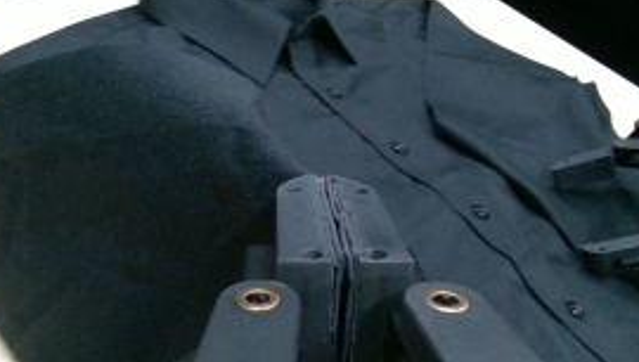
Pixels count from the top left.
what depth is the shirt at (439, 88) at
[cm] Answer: 43.9 centimetres.
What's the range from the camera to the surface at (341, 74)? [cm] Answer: 40.8 centimetres.
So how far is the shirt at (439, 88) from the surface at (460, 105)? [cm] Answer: 2.3 centimetres.
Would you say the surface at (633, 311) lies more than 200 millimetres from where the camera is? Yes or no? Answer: Yes.
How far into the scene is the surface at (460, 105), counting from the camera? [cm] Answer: 43.0 centimetres.
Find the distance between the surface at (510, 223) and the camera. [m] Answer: 0.335 metres.
